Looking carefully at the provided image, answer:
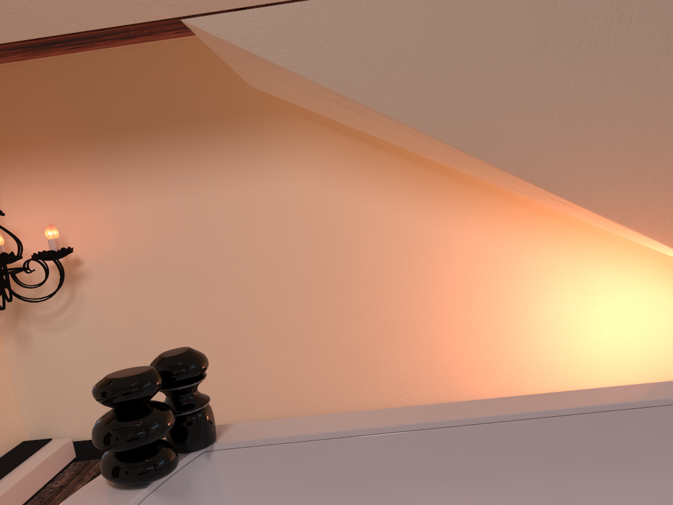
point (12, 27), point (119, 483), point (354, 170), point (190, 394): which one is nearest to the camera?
point (119, 483)

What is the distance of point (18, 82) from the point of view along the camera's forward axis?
8.73 feet

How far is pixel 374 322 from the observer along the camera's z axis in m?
2.73

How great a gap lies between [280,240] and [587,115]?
1522 millimetres

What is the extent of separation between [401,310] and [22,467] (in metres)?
1.85

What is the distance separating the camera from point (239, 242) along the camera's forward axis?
2704 millimetres

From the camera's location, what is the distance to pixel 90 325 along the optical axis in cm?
281

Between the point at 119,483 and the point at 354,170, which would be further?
the point at 354,170

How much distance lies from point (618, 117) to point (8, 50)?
59.0 inches

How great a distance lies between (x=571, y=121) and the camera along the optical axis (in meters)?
1.50

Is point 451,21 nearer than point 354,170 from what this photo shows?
Yes

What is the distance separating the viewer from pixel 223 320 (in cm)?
277

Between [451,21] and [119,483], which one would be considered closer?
[119,483]

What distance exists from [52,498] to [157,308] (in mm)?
936

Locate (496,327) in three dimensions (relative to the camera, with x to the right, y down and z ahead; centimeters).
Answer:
(74, 24, 271)

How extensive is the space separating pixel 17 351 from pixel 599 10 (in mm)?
2823

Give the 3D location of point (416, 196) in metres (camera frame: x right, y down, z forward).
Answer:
(0.36, -0.36, 2.63)

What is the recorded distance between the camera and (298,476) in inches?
48.4

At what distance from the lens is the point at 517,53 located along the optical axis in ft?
4.50

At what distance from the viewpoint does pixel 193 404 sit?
1177mm

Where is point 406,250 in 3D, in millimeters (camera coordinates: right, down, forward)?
(321, -114, 2667)

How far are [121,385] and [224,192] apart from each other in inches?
68.7

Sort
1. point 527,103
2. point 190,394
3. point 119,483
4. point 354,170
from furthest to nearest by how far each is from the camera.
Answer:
point 354,170 → point 527,103 → point 190,394 → point 119,483
